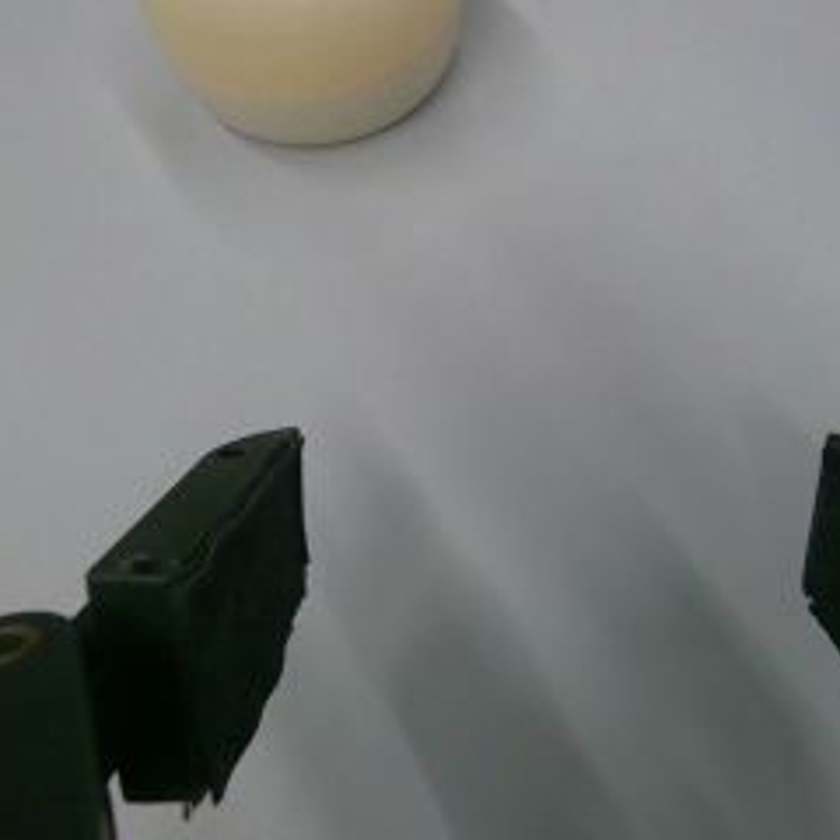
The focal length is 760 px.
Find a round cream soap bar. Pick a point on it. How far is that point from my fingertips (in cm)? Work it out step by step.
Where the fingertips would meet: at (542, 463), depth ≈ 11.2 cm
Round cream soap bar: at (309, 71), depth ≈ 14.0 cm
Ahead = object depth - fingertip depth = 14.0 - 11.2 = 2.8 cm
Right of the fingertips ≈ -4.1 cm
Down from the fingertips ≈ -7.1 cm
Total distance = √(ahead² + right² + down²) = √(2.8² + (-4.1)² + (-7.1)²) = 8.7 cm
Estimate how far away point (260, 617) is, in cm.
7.8
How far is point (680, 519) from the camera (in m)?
0.127
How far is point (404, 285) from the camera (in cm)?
14.8
